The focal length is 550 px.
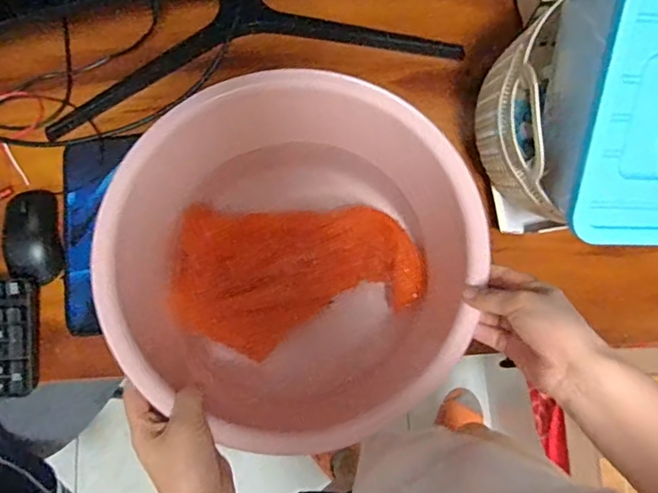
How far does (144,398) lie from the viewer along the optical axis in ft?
1.525

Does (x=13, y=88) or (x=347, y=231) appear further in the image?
(x=13, y=88)

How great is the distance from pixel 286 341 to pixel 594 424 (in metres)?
0.302

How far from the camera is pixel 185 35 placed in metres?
0.708

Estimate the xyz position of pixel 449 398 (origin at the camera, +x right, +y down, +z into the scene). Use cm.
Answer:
(29.2, 36.9, 133.0)

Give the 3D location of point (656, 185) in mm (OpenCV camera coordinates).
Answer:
(281, -53, 472)

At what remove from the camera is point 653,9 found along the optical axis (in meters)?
0.406

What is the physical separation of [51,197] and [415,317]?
0.454 metres

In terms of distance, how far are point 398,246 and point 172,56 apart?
0.386m

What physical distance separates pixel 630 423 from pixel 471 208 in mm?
213

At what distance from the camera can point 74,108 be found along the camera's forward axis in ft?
2.245

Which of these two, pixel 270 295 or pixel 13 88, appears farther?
pixel 13 88

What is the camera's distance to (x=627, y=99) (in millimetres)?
437

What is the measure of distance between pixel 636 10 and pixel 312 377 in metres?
0.424

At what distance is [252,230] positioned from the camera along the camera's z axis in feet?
1.862

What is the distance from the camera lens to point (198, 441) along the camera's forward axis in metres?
0.428

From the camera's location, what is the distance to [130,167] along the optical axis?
50.3 cm

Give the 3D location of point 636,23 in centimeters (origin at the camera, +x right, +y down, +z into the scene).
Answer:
(23.0, -16.7, 41.1)

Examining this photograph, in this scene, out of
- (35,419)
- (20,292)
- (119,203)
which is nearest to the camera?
(119,203)

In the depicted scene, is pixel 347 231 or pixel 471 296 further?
pixel 347 231

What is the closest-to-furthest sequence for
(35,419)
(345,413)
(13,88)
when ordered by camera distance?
1. (345,413)
2. (13,88)
3. (35,419)

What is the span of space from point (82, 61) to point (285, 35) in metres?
0.259

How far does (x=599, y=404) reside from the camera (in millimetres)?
376
